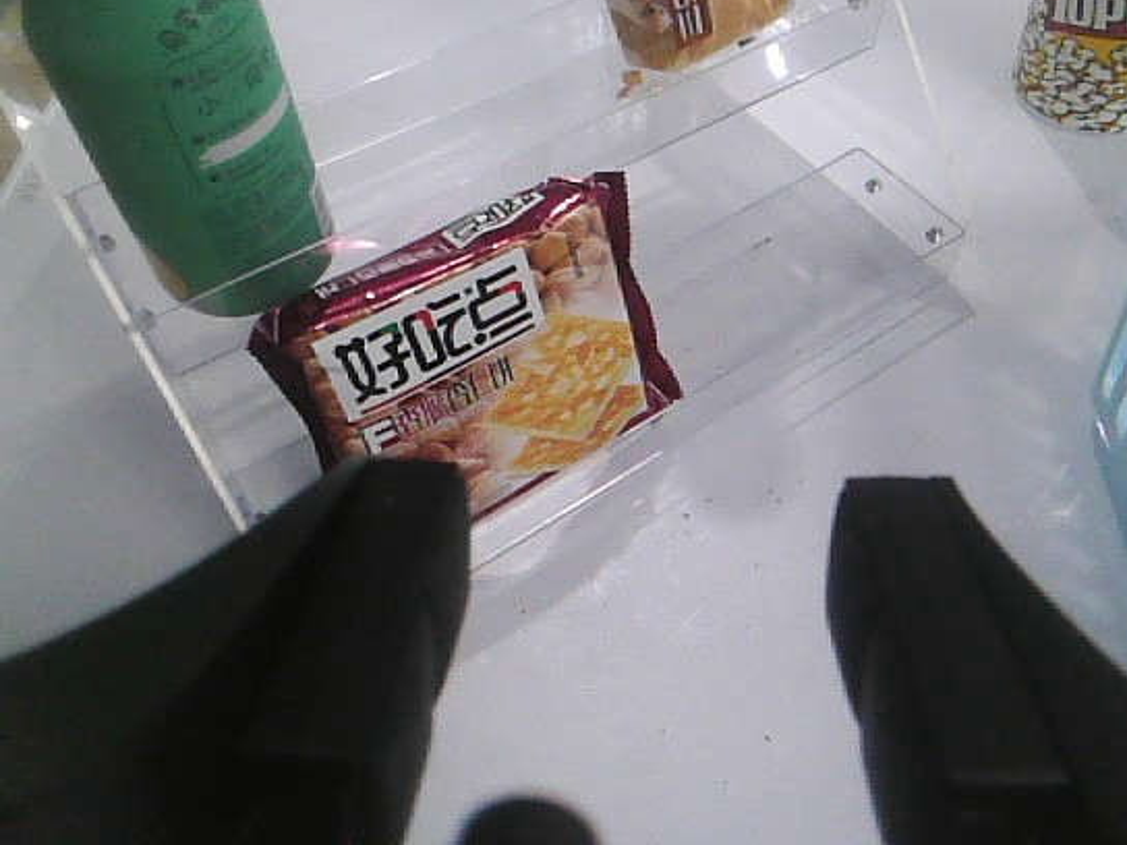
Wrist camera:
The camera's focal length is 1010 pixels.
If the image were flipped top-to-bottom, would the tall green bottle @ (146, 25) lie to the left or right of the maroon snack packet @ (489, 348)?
left
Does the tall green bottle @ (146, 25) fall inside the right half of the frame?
no
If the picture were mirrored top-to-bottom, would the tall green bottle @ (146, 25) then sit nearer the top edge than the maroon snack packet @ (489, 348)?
no
